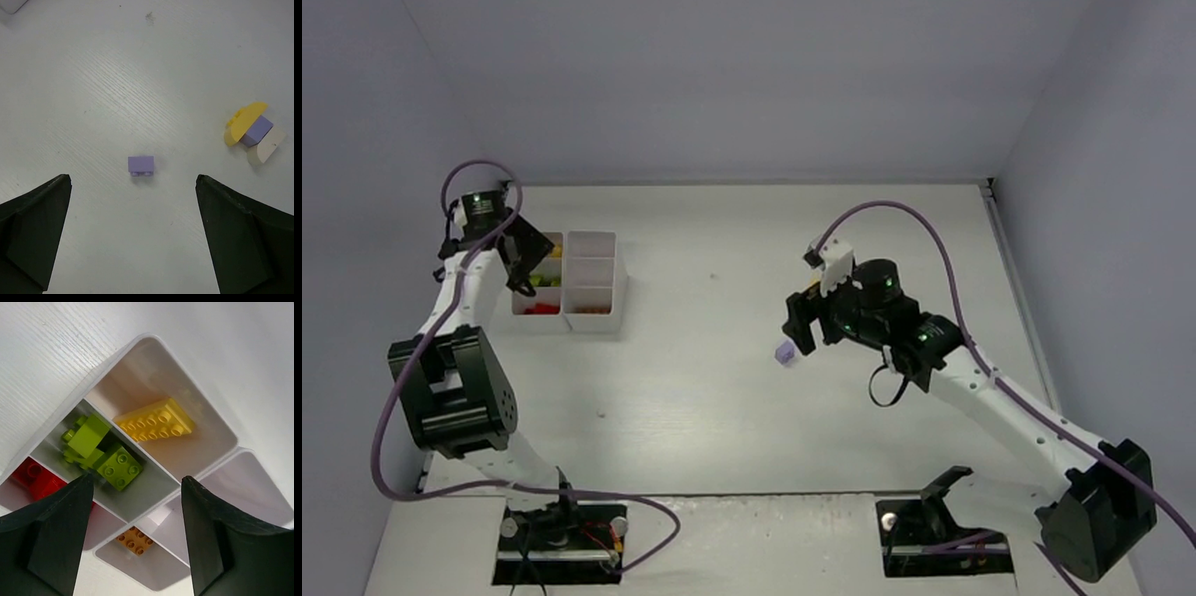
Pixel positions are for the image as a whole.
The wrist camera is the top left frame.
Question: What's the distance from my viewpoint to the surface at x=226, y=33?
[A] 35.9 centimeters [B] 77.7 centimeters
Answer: A

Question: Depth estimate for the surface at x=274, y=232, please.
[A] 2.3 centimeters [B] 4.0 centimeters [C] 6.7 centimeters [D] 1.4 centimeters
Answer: C

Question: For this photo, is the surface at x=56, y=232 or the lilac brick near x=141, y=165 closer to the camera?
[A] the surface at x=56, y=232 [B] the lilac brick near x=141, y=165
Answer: A

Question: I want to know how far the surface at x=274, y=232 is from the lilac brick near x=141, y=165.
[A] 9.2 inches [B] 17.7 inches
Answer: A

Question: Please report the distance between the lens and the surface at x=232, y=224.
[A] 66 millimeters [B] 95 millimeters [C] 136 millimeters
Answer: B

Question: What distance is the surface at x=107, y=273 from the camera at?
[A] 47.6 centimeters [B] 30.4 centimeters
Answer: B

